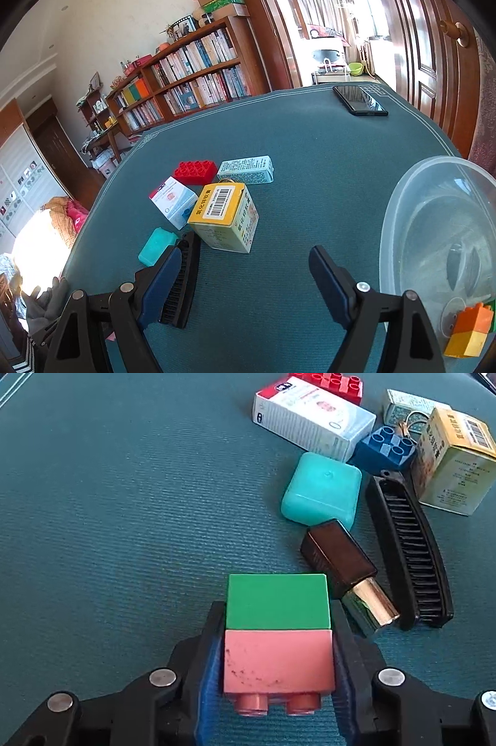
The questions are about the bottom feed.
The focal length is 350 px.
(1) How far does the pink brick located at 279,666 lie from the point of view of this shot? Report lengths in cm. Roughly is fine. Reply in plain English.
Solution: Seen from the camera, the pink brick located at 279,666 lies at a depth of 9 cm.
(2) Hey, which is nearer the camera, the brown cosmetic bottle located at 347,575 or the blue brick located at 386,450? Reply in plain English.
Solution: Between the brown cosmetic bottle located at 347,575 and the blue brick located at 386,450, the lens is nearest to the brown cosmetic bottle.
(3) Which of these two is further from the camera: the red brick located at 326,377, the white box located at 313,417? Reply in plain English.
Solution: Of the red brick located at 326,377 and the white box located at 313,417, the more remote from the camera is the red brick.
